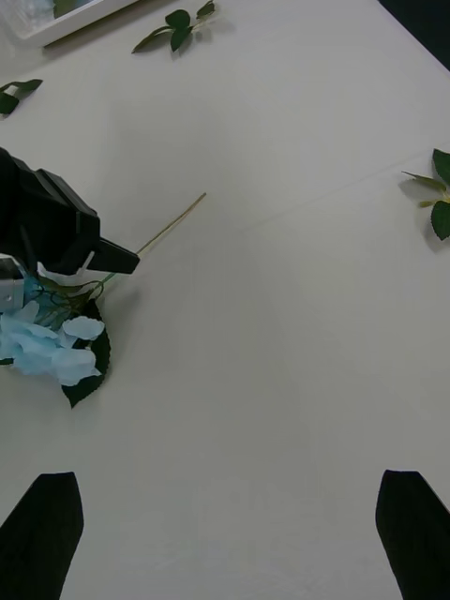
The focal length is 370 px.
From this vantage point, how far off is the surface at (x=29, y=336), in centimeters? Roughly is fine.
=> 33 centimeters
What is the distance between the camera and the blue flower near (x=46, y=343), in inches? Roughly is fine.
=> 13 inches
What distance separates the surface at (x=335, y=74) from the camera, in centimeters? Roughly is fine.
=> 47 centimeters
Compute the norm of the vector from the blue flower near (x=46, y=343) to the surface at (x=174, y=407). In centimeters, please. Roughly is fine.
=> 13 centimeters
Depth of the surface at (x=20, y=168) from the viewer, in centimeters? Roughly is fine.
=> 30 centimeters
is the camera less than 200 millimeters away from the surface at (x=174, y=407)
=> no
